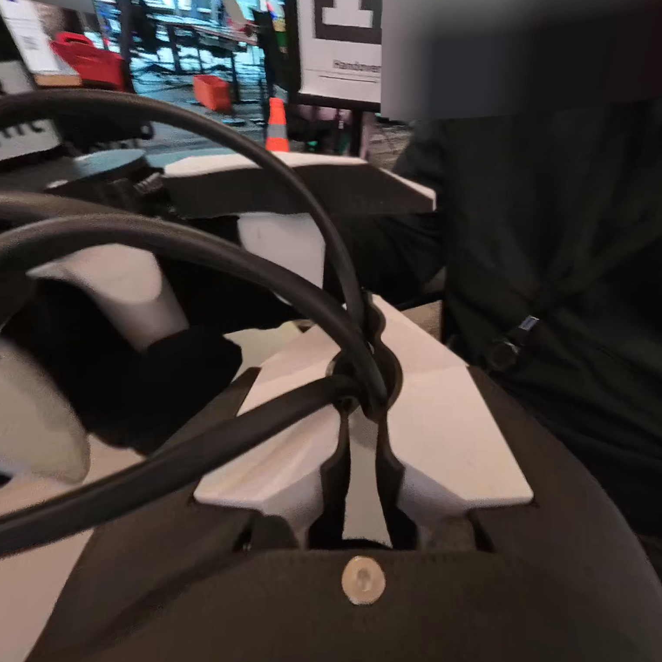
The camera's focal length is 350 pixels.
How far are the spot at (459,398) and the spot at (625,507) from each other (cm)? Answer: 33.6
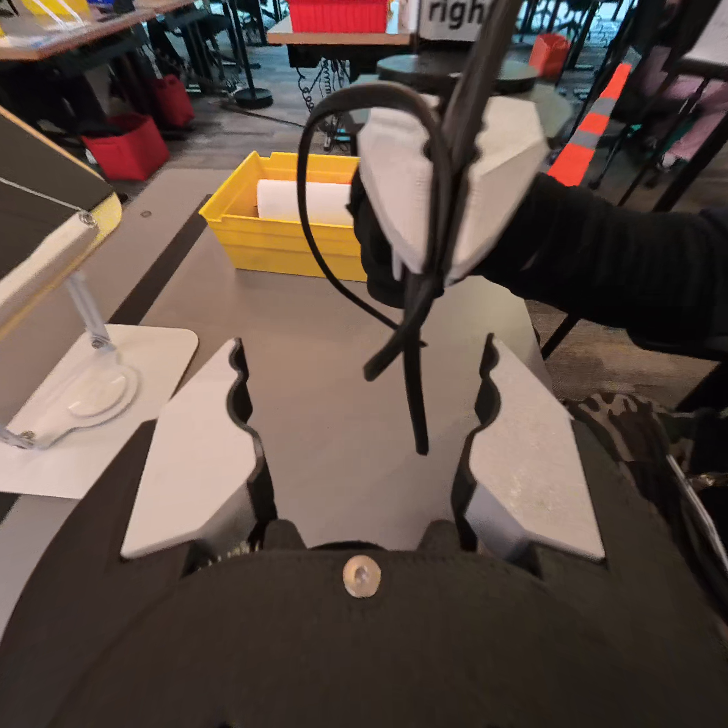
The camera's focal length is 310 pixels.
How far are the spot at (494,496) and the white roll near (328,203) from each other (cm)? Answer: 44.9
